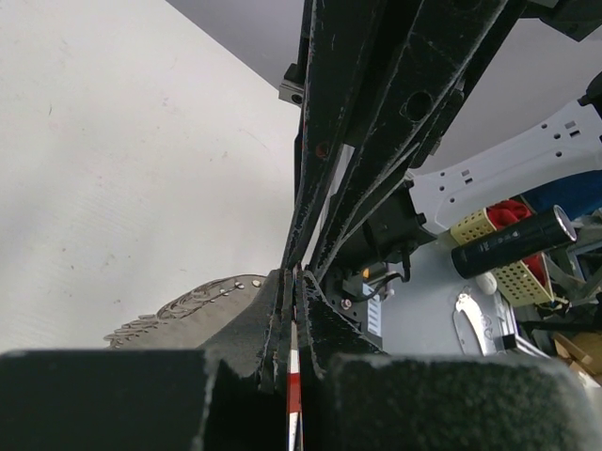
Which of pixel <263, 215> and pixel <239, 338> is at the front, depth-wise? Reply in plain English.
Of pixel <263, 215> and pixel <239, 338>, the one in front from the camera's view is pixel <239, 338>.
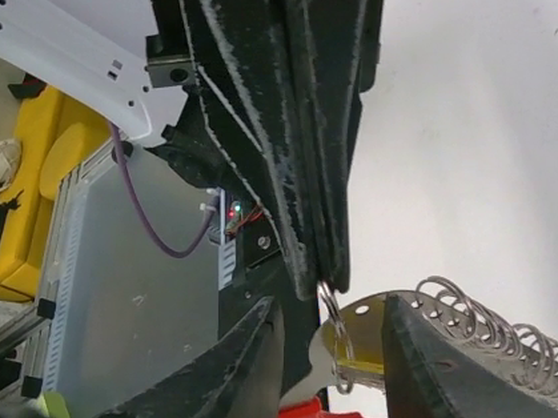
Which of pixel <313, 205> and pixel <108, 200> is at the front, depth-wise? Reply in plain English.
Of pixel <313, 205> and pixel <108, 200>, the one in front from the camera's view is pixel <313, 205>.
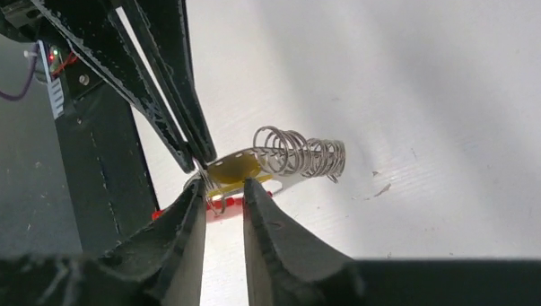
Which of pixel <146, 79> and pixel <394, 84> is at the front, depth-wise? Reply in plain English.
Of pixel <146, 79> and pixel <394, 84>, the one in front from the camera's view is pixel <146, 79>.
